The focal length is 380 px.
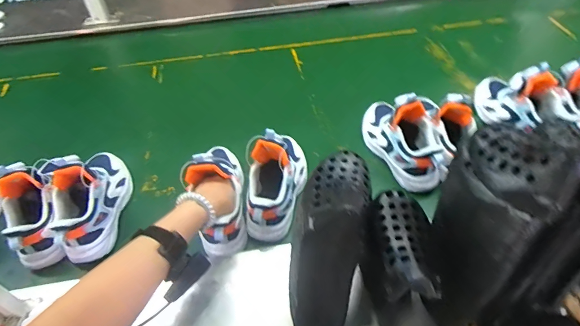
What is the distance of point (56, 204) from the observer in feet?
2.006

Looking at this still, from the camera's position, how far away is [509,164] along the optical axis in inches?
13.87

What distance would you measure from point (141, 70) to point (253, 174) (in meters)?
0.541

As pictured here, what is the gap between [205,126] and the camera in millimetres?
1038

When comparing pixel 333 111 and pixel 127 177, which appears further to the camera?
pixel 333 111

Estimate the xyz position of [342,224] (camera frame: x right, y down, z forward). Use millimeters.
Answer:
(52, 61, 377)

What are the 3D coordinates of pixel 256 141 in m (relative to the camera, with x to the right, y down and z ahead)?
(-0.055, -0.036, 0.615)

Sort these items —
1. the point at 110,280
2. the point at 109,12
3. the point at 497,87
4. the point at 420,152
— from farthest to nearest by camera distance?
1. the point at 109,12
2. the point at 497,87
3. the point at 420,152
4. the point at 110,280

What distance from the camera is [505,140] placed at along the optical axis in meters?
0.375

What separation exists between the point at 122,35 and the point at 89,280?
936mm

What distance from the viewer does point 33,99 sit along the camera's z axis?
973 mm

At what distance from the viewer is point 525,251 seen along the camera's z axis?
1.239 feet

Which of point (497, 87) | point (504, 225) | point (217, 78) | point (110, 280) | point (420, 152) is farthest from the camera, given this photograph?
point (217, 78)

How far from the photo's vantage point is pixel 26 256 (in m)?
0.589

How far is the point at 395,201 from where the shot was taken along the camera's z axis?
1.406 ft

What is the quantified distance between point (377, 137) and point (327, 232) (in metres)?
0.412

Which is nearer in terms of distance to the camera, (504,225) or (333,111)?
(504,225)

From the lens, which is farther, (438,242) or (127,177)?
(127,177)

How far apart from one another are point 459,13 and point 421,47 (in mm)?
423

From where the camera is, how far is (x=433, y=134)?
2.269ft

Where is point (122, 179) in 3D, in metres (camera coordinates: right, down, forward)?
(-0.315, 0.030, 0.708)

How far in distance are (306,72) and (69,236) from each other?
2.326 ft

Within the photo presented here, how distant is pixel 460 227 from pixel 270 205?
0.901 ft
